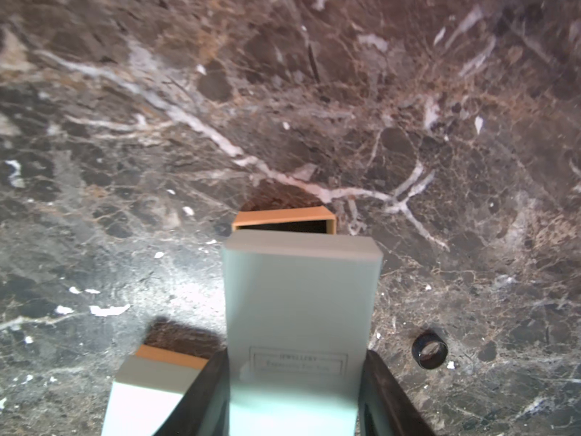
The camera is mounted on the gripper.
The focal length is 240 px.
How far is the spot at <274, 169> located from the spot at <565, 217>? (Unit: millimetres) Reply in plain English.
Looks like 195 millimeters.
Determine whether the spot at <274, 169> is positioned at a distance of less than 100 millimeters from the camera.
No.
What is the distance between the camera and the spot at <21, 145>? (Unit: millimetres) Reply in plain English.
117 millimeters or so.
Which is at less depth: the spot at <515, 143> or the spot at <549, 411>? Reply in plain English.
the spot at <515, 143>
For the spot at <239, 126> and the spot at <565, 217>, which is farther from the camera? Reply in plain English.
The spot at <565, 217> is farther.
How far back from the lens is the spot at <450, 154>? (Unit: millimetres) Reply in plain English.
Somewhere near 142 millimeters.
